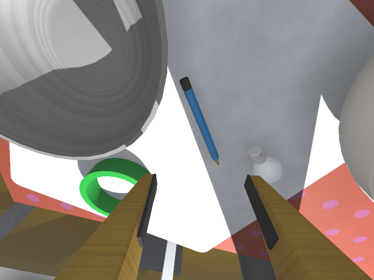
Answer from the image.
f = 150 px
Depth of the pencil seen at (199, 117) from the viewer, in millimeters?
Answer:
About 146 mm.
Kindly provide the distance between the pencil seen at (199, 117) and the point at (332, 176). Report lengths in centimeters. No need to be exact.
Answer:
About 18 cm.
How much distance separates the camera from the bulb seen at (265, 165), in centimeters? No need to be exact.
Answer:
About 15 cm.
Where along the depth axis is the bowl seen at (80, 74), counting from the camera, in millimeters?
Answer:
About 136 mm.
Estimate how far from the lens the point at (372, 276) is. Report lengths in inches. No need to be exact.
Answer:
About 12 in.
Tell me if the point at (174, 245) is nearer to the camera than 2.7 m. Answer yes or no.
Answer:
Yes.
